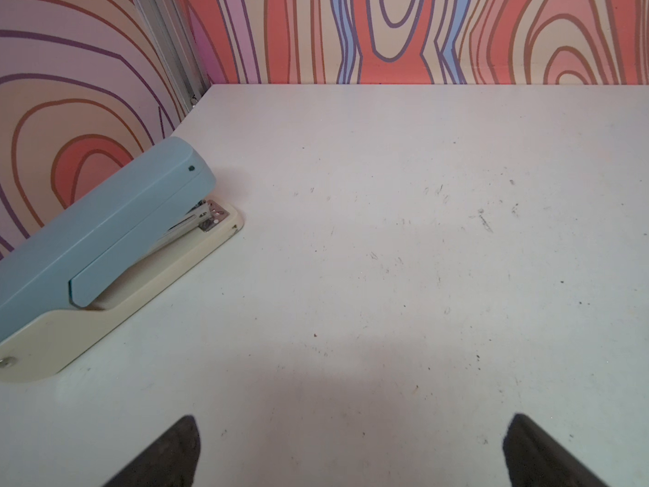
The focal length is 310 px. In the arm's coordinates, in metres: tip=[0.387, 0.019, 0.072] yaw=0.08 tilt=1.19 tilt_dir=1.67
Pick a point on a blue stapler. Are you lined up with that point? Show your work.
Blue stapler: pixel (98, 256)
Spot straight below the gripper: (353, 473)
Error right in the picture ≈ -0.138 m
Error up in the picture ≈ 0.088 m
Picture right, in the arm's axes = (cos(yaw), sin(yaw)) = (cos(0.08), sin(0.08)) = (0.997, 0.080)
Picture up, in the arm's axes = (-sin(yaw), cos(yaw)) = (-0.080, 0.997)
Move = error right · picture right + error up · picture up = -0.138 · (0.997, 0.080) + 0.088 · (-0.080, 0.997) = (-0.145, 0.077) m
Goal = tip + move = (0.387, 0.019) + (-0.145, 0.077) = (0.242, 0.096) m
Length of the move = √((-0.145)² + 0.077²) = 0.164 m
Lined up (within 0.02 m)? 0.164 ≥ 0.02, so no
